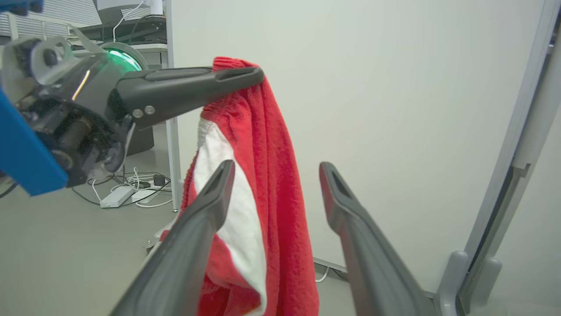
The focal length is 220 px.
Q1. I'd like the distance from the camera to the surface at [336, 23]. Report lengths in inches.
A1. The camera is 20.7 inches from the surface at [336, 23].

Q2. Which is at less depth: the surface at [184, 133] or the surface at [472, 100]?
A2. The surface at [472, 100], I think.

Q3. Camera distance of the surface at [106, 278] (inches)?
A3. Maybe 26.9 inches.

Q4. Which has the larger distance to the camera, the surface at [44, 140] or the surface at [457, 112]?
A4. The surface at [457, 112].

